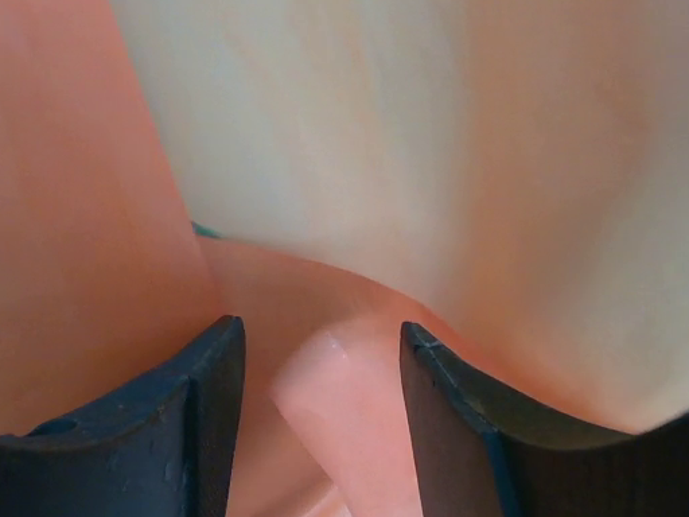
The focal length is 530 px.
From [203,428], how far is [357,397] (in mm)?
86

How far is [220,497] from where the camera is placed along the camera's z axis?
116mm

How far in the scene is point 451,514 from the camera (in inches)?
3.55

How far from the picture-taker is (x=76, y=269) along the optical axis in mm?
134

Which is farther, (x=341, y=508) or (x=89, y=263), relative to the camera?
(x=341, y=508)

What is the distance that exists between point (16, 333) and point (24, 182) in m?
0.038

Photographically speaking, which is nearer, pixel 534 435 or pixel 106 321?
pixel 534 435

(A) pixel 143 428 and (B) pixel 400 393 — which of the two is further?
(B) pixel 400 393

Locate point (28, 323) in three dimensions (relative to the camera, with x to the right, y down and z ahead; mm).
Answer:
(-80, 17, 128)

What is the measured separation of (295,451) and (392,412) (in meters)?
0.038

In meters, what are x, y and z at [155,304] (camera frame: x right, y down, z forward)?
(-0.053, 0.013, 0.145)

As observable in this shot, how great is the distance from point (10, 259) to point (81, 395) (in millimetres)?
40

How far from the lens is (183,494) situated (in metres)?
0.088

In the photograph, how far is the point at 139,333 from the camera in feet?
0.470

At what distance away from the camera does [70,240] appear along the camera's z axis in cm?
13.3

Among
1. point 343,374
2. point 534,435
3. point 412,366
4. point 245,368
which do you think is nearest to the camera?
point 534,435

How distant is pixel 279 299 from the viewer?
0.541 feet

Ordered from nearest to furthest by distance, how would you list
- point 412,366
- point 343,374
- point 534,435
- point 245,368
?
1. point 534,435
2. point 412,366
3. point 245,368
4. point 343,374

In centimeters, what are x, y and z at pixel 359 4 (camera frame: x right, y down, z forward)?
(0.5, -8.7, 18.1)

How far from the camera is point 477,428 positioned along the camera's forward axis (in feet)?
0.247

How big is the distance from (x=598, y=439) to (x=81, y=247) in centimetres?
12.4

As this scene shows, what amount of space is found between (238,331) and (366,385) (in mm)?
60

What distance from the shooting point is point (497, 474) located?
0.066 meters
